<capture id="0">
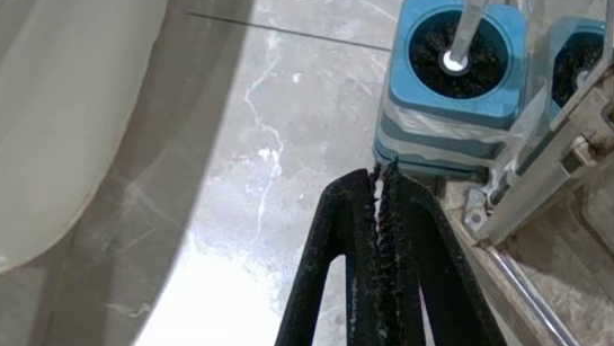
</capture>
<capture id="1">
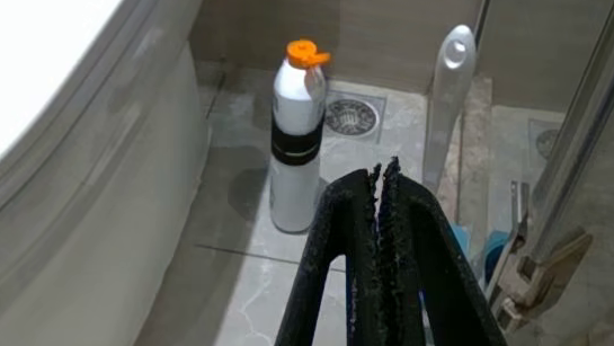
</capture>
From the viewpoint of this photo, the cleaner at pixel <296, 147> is 78.7 cm away.
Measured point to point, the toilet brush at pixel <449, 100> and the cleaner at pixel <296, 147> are 26.4 cm apart.
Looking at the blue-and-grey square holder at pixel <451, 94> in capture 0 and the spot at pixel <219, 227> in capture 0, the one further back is the spot at pixel <219, 227> in capture 0.
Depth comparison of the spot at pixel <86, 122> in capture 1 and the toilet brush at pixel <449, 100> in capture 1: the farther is the toilet brush at pixel <449, 100> in capture 1.
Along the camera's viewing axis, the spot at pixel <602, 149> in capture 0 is 40.8 cm out.
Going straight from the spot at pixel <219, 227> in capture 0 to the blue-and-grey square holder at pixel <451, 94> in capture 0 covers 24.1 cm.
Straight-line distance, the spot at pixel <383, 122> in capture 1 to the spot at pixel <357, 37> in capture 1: 12.2 cm.
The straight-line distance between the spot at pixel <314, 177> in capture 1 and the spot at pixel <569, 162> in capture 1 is 42.9 cm.
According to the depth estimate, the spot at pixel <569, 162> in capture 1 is 42.8 cm from the camera.
